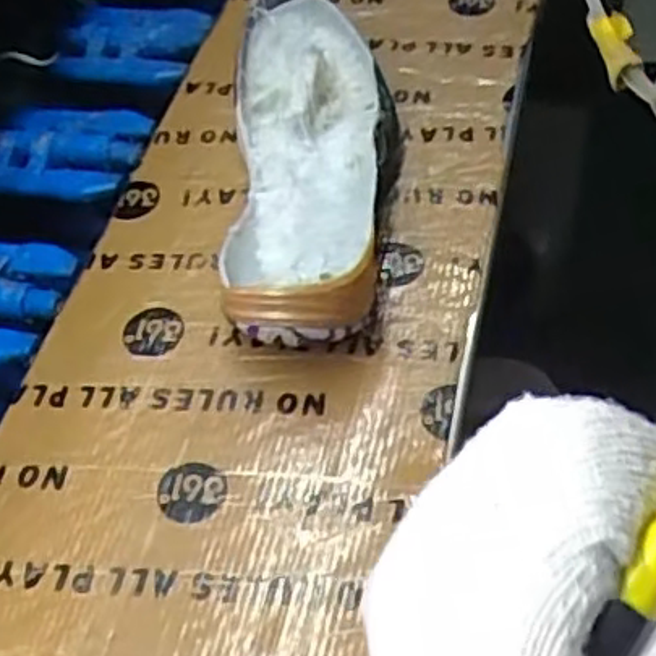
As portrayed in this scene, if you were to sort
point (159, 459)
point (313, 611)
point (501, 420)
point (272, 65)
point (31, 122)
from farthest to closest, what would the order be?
1. point (31, 122)
2. point (272, 65)
3. point (159, 459)
4. point (313, 611)
5. point (501, 420)

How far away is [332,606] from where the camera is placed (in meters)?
0.400

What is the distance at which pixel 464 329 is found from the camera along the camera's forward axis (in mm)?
482

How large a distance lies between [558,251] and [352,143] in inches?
30.99

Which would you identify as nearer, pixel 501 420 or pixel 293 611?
pixel 501 420

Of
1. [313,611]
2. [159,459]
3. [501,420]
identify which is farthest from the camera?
[159,459]

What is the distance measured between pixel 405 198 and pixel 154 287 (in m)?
0.157

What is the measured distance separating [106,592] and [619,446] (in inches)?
11.31

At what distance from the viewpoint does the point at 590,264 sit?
1.277 m

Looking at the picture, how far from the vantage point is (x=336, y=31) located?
576 millimetres

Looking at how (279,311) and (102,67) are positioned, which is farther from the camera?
(102,67)

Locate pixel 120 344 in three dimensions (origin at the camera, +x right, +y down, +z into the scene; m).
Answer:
(-0.114, 0.009, 0.500)

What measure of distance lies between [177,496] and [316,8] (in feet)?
1.064

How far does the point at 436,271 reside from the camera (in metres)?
0.508

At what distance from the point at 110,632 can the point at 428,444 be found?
0.168 meters

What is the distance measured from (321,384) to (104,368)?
119mm

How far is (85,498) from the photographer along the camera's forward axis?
0.445 meters

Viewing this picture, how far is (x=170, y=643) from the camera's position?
398 mm

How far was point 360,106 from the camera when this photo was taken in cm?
55.7

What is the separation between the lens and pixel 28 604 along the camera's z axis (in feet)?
1.360

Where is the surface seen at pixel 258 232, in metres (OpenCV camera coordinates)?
(-0.038, -0.053, 0.496)

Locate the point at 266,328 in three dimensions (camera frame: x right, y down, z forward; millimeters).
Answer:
(-30, 0, 434)

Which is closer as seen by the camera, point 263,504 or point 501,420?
point 501,420
